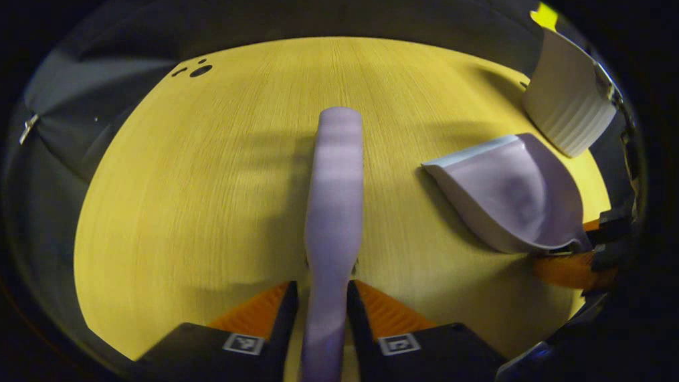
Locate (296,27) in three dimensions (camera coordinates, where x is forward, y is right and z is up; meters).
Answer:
(0.321, -0.080, 0.397)

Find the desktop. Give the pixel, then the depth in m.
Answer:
(212,198), 0.172 m

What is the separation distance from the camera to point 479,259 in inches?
5.98

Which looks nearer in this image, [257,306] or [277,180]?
[257,306]

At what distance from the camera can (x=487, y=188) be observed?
0.600ft

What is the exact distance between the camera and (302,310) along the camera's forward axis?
0.133 m

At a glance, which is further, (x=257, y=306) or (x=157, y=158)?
(x=157, y=158)

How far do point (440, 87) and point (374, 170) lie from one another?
0.208m

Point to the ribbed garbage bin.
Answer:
[567,104]

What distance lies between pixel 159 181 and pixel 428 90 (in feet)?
1.216

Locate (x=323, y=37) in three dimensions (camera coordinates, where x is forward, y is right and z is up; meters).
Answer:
(0.348, -0.024, 0.373)

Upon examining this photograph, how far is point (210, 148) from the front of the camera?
200 mm

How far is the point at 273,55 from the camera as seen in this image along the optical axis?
0.304 m

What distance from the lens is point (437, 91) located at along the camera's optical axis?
0.257 meters

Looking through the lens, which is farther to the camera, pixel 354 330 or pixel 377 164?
pixel 377 164

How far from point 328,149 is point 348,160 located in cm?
1.7

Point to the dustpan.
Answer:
(509, 195)

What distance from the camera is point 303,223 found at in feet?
0.542

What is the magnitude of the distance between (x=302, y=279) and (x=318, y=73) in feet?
0.969

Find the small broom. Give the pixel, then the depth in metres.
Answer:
(333, 198), 0.133 metres

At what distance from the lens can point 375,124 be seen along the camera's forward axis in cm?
21.8
